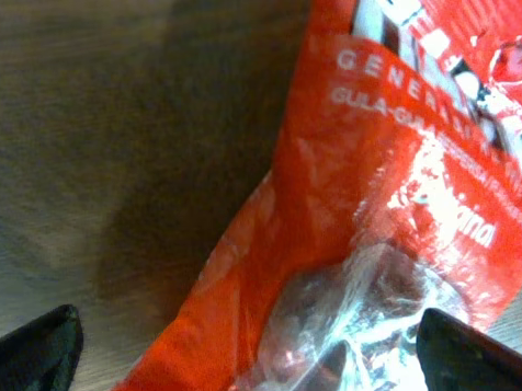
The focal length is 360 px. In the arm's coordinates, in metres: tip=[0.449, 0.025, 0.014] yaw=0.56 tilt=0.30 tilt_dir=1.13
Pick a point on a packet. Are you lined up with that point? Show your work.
Packet: pixel (396, 223)
Where the gripper would land: (247, 326)
Error right in the picture ~ 0.036 m
Error up in the picture ~ 0.028 m
Picture right, in the arm's axes = (cos(yaw), sin(yaw)) = (cos(0.56), sin(0.56)) = (0.847, 0.531)
Picture up, in the arm's axes = (-sin(yaw), cos(yaw)) = (-0.531, 0.847)
Move = error right * picture right + error up * picture up = 0.036 * (0.847, 0.531) + 0.028 * (-0.531, 0.847) = (0.016, 0.043) m
Target = tip + move = (0.449, 0.025) + (0.016, 0.043) = (0.465, 0.068) m
Length of the move = sqrt(0.016**2 + 0.043**2) = 0.046 m
Lined up (within 0.02 m)? 0.046 >= 0.02, so no
